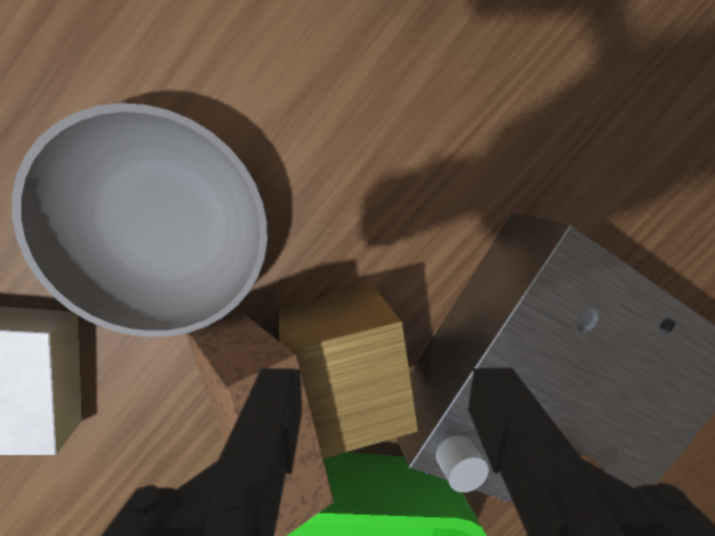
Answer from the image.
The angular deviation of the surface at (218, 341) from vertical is 0 degrees.
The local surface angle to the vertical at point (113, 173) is 69 degrees.
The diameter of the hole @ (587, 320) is 1.2 cm.
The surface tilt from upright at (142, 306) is 39 degrees.
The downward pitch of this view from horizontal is 71 degrees.
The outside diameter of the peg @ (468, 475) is 2.1 cm.
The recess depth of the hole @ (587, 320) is 0.3 cm.
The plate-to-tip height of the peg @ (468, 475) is 1.6 cm.
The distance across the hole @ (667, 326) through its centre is 1.0 cm.
